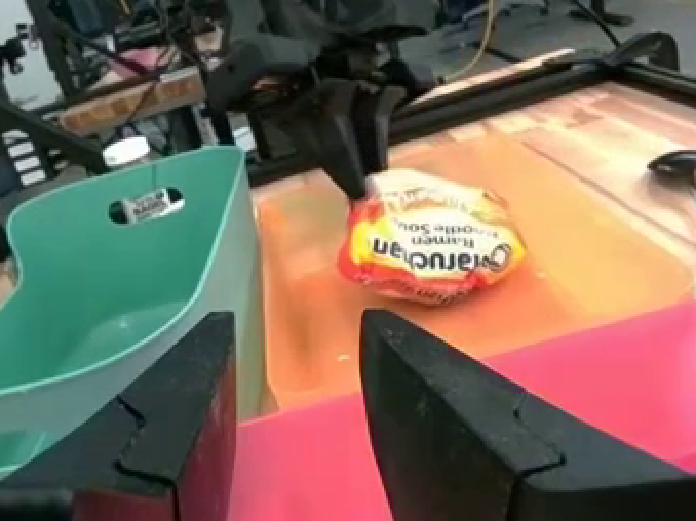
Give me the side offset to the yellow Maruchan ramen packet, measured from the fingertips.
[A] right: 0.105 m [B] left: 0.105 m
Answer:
[A] right: 0.105 m
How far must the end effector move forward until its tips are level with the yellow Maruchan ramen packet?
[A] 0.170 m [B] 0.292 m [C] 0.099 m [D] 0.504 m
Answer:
[B] 0.292 m
